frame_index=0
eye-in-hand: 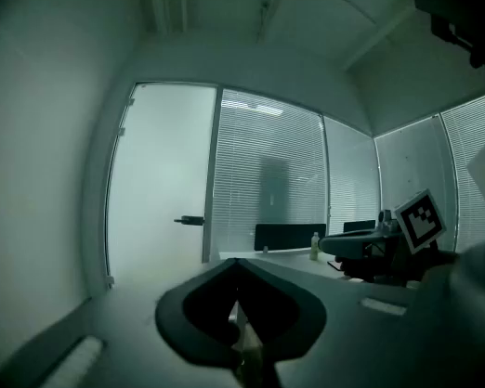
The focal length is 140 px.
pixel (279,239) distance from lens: 114.0 cm.
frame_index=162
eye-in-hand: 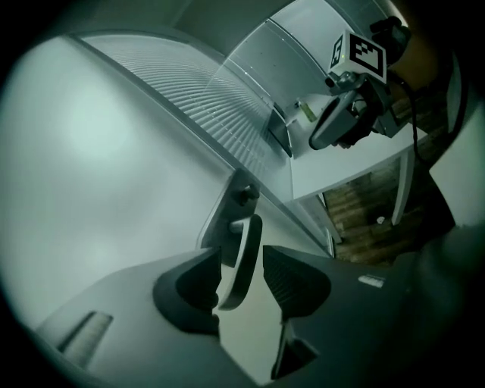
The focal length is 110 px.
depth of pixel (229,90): 57.6 cm.
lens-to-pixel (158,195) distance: 15.9 cm.
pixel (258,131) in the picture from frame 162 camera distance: 56.6 cm.
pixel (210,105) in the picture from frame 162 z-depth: 35.8 cm.
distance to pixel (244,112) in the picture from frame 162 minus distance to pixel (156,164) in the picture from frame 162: 38.1 cm.
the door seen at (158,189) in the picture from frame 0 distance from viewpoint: 101.3 cm.
